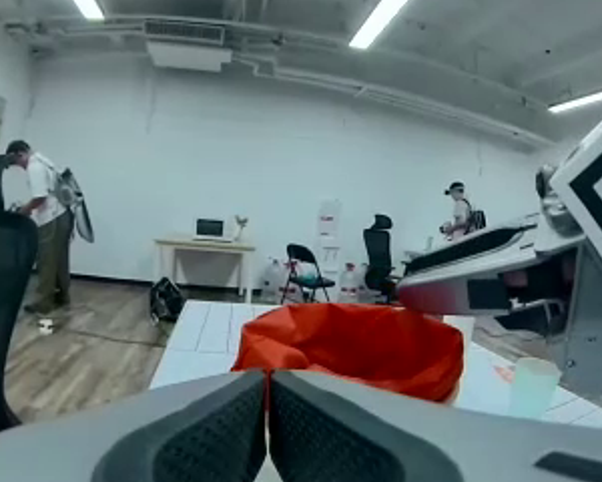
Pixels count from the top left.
Q1. From the camera, how far is the spot at pixel (496,342)?
[A] 2.91 meters
[B] 0.70 meters
[C] 1.81 meters
[D] 1.13 meters
A1. [A]

Q2. Going by depth from the camera, is the spot at pixel (187,37) the nearer one relative to the spot at pixel (494,37)?
[A] Yes
[B] No
A2. [A]

Q3. Which has the larger distance to the camera, the spot at pixel (410,147) or the spot at pixel (91,71)?
[A] the spot at pixel (410,147)
[B] the spot at pixel (91,71)
A3. [A]

Q4. Need to know the nearer one: the spot at pixel (219,61) or the spot at pixel (440,139).
[A] the spot at pixel (440,139)
[B] the spot at pixel (219,61)
A4. [B]

Q5. How far apart are the spot at pixel (440,139) and the spot at pixel (91,71) in real space, point to point?
[A] 3.18 meters
[B] 8.51 meters
[C] 13.91 meters
[D] 5.20 meters
A5. [D]

Q6. Roughly how far is the spot at pixel (410,147) from the spot at pixel (496,342) in the actual scene?
[A] 2.84 meters
[B] 1.67 meters
A6. [A]

Q7. Let me check the distance from the spot at pixel (494,37) to the spot at pixel (187,37).
[A] 3.97 meters
[B] 7.07 meters
A7. [A]

